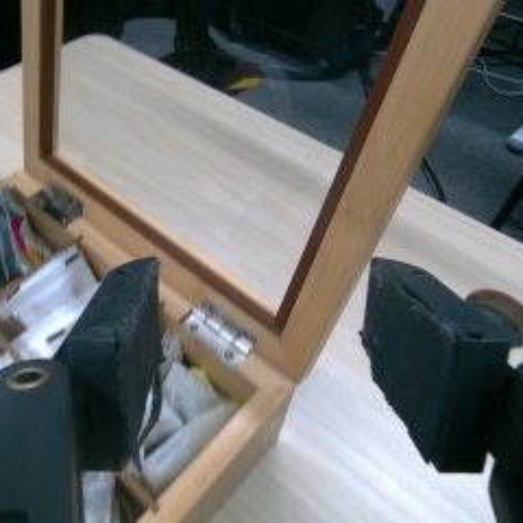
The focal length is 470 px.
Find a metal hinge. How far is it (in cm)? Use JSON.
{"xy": [227, 338], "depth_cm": 23.8}
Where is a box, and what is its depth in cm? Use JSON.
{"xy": [118, 234], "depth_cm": 27.2}
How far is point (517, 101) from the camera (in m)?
1.64
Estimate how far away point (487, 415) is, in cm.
7.0
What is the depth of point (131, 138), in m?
0.28
